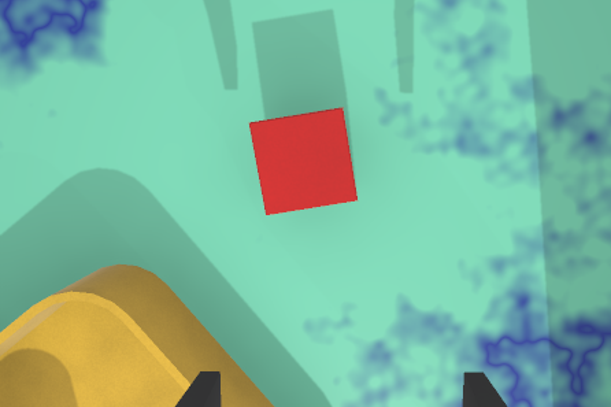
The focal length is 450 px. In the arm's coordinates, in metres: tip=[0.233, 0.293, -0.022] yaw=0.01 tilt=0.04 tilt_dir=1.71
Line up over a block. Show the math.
Block: at (303, 161)
Going straight down, the gripper lands at: (344, 295)
Gap right in the image ≈ -0.013 m
Gap up in the image ≈ 0.057 m
Image right, in the arm's axes = (cos(yaw), sin(yaw)) = (cos(0.01), sin(0.01)) = (1.000, 0.010)
Image up, in the arm's axes = (-sin(yaw), cos(yaw)) = (-0.010, 1.000)
Move = gap right × image right + gap up × image up = -0.013 × (1.000, 0.010) + 0.057 × (-0.010, 1.000) = (-0.014, 0.057) m
New position = tip + move = (0.233, 0.293) + (-0.014, 0.057) = (0.219, 0.350) m
Distance to move = √((-0.014)² + 0.057²) = 0.059 m
Lined up to begin with (within 0.02 m)? 0.059 ≥ 0.02, so no
